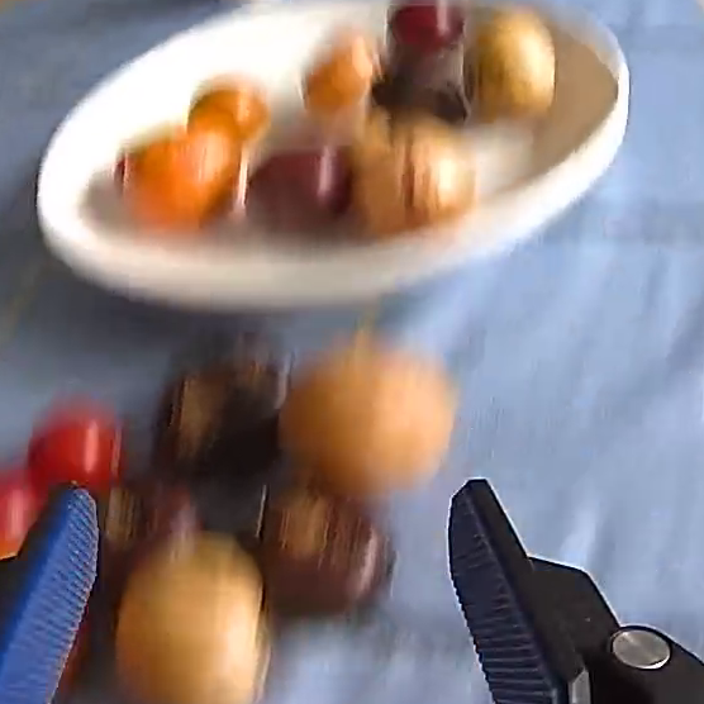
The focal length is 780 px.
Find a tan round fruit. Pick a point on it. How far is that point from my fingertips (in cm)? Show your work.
Where the fingertips would meet: at (282, 515), depth ≈ 12.9 cm
Tan round fruit: at (366, 422), depth ≈ 19.2 cm
Forward = object depth − fingertip depth = 19.2 − 12.9 = 6.3 cm
Right of the fingertips ≈ 2.1 cm
Down from the fingertips ≈ -0.6 cm
Total distance = √(forward² + right² + down²) = √(6.3² + 2.1² + (-0.6)²) = 6.7 cm
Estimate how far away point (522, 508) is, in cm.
19.9
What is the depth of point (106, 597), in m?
0.197
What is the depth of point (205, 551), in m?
0.197
